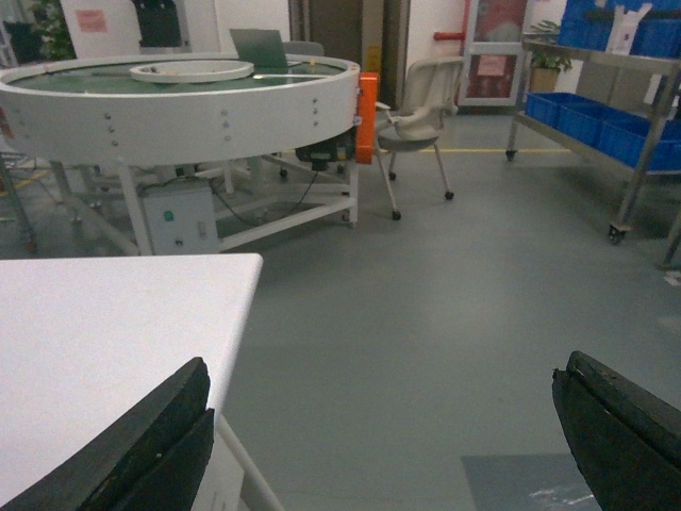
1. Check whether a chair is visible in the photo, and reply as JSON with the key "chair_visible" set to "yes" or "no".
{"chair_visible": "yes"}
2. 30 cm — is the white bench at (97, 340) closer than that to the camera?
no
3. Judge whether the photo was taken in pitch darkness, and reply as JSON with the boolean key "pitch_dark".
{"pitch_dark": false}
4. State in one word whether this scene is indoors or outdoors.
Indoors
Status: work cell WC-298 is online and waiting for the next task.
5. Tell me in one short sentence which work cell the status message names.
The work cell is WC-298.
